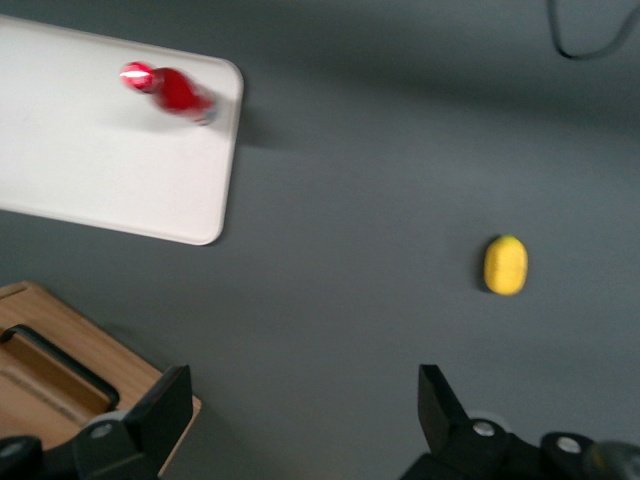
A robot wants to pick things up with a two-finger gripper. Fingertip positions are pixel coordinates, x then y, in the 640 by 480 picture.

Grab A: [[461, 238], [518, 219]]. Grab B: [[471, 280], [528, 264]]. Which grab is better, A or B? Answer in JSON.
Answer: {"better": "B", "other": "misses"}

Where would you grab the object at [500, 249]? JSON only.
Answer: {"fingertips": [[470, 269], [528, 255]]}

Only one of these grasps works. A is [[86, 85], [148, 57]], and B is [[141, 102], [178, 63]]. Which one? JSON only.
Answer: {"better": "B", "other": "slips"}

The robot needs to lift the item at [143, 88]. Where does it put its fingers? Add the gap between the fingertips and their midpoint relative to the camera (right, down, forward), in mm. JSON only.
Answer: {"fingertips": [[129, 101], [191, 73]], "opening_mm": 76, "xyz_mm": [-179, -167, 418]}

